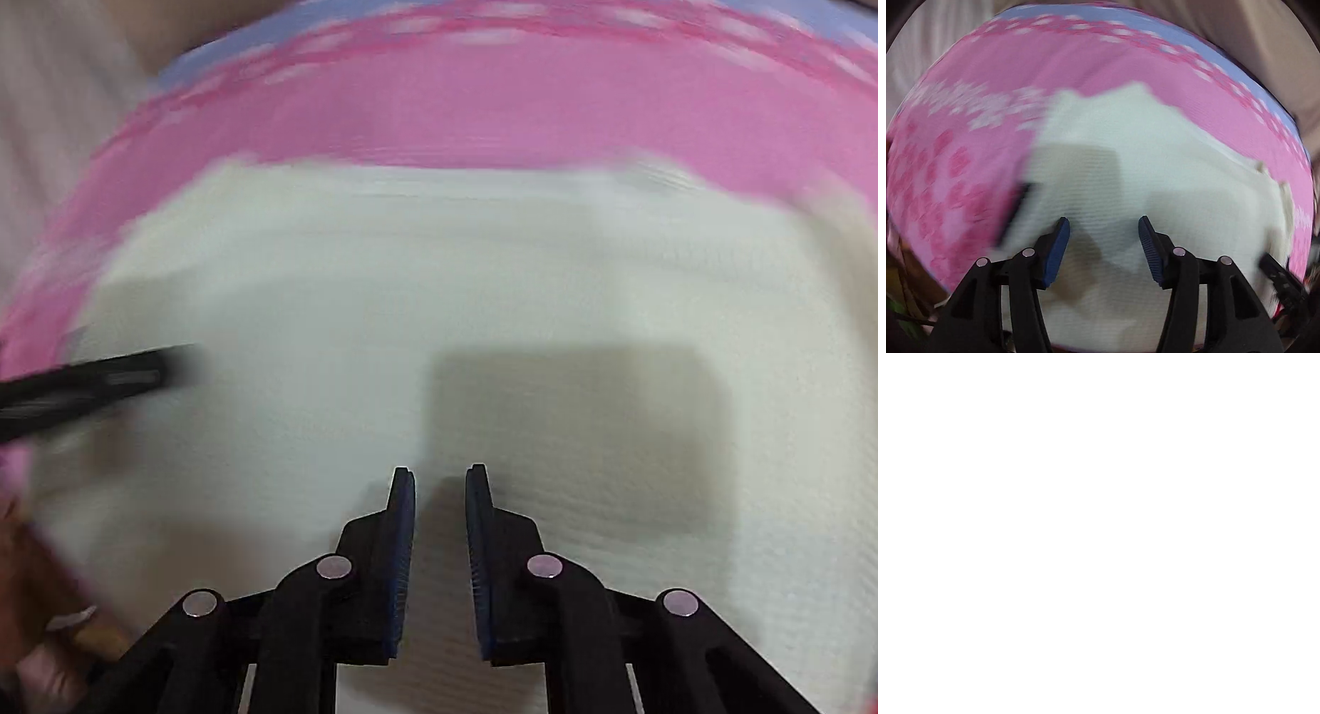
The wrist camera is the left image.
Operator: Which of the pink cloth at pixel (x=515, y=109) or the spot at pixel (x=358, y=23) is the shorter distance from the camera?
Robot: The pink cloth at pixel (x=515, y=109) is the nearer one.
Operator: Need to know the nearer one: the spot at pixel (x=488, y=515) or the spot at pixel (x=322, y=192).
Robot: Pretty sure it's the spot at pixel (x=488, y=515).
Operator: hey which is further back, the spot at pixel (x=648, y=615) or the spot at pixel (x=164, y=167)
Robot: It would be the spot at pixel (x=164, y=167).
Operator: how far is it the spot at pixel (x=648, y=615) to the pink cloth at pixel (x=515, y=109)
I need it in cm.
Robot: It's about 25.0 cm.
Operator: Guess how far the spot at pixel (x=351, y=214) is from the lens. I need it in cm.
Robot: 22.4 cm.
